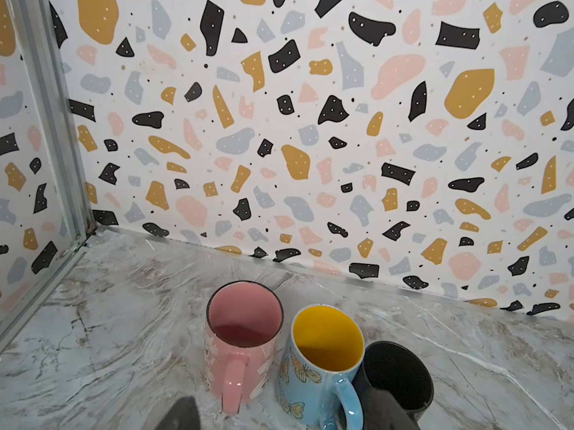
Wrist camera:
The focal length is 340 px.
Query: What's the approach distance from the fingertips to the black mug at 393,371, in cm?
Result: roughly 23.4 cm
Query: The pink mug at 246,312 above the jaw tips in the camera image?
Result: yes
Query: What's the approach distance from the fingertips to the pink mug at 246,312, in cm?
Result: roughly 27.1 cm
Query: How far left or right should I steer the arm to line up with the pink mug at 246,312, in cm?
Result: 4.5 cm left
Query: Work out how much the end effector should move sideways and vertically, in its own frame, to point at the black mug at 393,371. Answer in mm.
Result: 137 mm right; 253 mm down
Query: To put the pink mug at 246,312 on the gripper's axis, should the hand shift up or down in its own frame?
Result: down
